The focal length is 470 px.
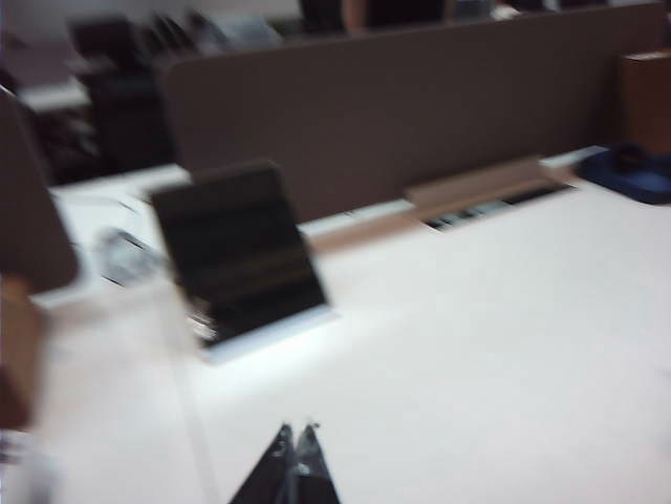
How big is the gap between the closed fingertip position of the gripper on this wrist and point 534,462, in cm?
42.9

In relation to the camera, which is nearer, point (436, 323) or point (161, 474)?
point (161, 474)

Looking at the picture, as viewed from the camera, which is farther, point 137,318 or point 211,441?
point 137,318

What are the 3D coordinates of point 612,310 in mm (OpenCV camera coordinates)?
(362, 77, 646)

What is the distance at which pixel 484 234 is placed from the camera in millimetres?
886

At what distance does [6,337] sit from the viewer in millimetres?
574

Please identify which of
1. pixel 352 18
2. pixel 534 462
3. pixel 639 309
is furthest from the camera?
pixel 352 18

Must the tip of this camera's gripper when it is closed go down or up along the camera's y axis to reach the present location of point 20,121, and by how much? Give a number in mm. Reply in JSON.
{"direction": "up", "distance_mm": 218}

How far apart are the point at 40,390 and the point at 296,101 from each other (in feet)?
1.915

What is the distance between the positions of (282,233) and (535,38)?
705 millimetres

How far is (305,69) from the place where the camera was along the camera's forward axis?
82.8cm

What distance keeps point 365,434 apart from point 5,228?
0.592 m

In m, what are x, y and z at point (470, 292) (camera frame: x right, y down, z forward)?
(0.189, 0.059, 0.716)

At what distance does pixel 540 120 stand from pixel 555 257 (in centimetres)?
44.8

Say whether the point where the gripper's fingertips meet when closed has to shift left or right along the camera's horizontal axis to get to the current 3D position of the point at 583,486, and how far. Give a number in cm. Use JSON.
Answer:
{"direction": "right", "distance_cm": 22.0}

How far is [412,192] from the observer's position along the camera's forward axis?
98.2 centimetres

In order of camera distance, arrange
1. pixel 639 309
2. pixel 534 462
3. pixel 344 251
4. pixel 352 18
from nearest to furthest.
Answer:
1. pixel 534 462
2. pixel 639 309
3. pixel 344 251
4. pixel 352 18

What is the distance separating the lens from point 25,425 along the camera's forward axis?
54.9cm

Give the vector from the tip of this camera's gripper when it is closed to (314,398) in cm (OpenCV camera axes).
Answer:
(-2.6, 12.8, 45.1)

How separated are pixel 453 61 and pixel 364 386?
0.685 m

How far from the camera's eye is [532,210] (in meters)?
0.964

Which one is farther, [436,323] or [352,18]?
[352,18]

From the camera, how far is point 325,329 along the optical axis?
662 mm

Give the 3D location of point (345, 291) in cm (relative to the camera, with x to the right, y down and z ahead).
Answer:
(0.2, 6.0, 74.6)

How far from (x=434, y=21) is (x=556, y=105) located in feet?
1.910

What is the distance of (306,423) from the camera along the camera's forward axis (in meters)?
0.514

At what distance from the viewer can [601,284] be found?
2.321 ft
